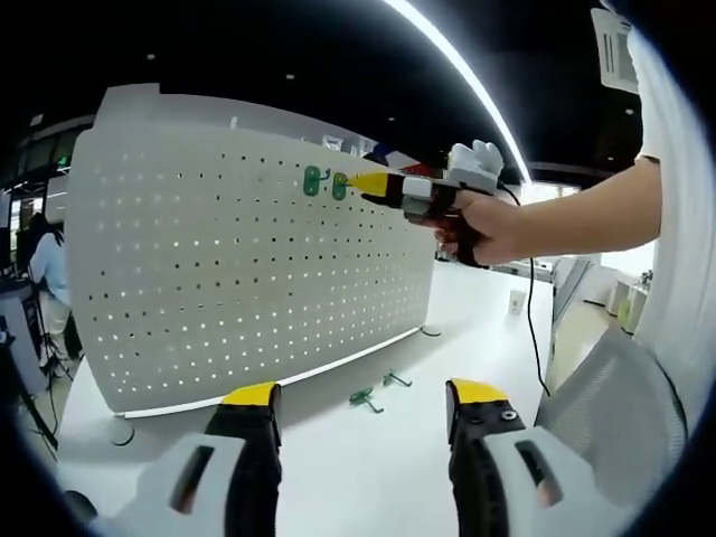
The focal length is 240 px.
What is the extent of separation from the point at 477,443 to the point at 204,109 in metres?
3.12

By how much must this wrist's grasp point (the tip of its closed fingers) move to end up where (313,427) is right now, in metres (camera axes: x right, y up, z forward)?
(-0.061, -0.153, 0.137)

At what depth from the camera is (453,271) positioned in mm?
1626

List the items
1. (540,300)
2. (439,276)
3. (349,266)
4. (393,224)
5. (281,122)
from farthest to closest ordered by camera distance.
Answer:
(281,122)
(439,276)
(540,300)
(393,224)
(349,266)

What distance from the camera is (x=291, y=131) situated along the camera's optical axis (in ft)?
8.51

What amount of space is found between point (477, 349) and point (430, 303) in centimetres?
35.6

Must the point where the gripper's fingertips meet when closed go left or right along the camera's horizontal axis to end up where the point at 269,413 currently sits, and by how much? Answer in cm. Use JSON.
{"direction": "left", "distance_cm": 3.4}

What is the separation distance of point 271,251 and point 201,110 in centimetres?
284.5

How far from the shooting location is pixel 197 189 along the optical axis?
209 millimetres

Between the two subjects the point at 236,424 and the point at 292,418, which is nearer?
the point at 236,424

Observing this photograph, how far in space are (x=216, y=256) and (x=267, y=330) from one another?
0.418ft

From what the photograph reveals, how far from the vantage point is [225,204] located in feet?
0.78

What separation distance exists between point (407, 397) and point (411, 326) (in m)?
0.25

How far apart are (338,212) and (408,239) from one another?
19.9cm

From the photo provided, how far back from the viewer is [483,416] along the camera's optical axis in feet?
0.23

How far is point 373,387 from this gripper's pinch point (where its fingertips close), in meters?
0.28

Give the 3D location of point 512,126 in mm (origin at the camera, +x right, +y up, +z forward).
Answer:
(2329, 2263, 2560)

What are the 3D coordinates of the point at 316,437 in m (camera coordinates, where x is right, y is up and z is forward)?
(-0.058, -0.208, 0.244)

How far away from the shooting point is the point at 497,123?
2229mm

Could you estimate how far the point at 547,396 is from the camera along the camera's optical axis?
0.30 m

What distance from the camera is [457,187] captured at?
0.25 meters

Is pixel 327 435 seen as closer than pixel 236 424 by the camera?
No

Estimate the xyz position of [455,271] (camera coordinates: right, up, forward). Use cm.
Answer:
(68.6, 1.9, 163.3)

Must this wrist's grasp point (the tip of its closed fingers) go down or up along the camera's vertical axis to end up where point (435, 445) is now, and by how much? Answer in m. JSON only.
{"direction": "down", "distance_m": 0.170}

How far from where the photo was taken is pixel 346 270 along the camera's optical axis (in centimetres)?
39.3

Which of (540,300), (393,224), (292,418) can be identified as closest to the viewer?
(292,418)

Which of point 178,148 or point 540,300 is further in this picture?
point 540,300
